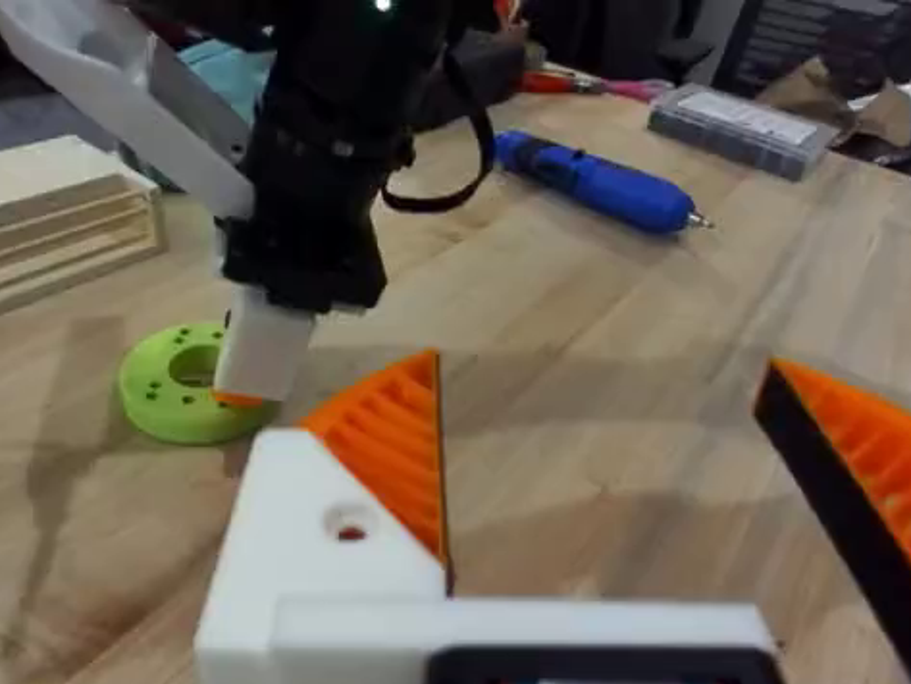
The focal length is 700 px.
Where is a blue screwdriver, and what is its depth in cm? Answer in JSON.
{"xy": [632, 195], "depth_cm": 61.4}
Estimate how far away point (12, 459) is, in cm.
35.1
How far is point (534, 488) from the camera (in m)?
0.38
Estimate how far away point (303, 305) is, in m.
0.29
